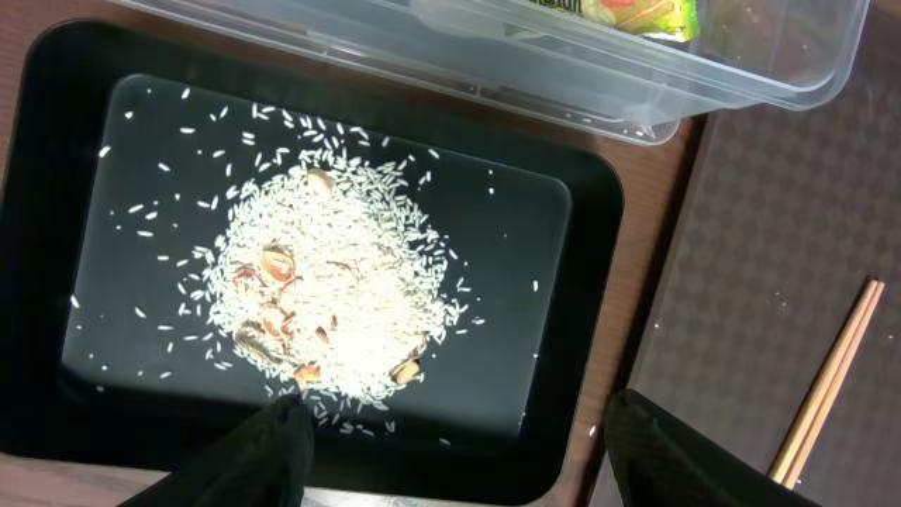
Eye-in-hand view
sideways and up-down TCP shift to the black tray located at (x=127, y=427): 16.4 centimetres left; 10.6 centimetres down
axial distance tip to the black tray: 9.5 centimetres
